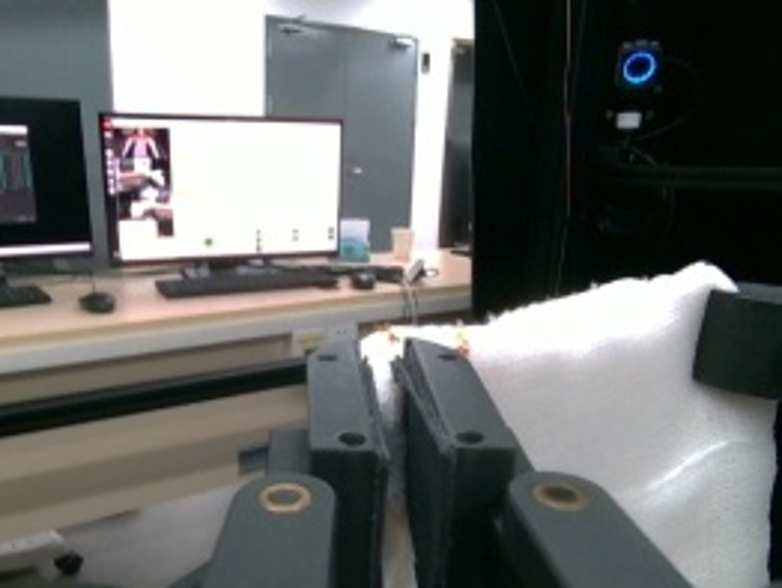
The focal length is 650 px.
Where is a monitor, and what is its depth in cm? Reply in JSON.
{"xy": [219, 183], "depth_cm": 160.2}
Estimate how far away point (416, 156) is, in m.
5.058
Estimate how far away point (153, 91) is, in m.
3.907
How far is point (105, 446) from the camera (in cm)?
132.0
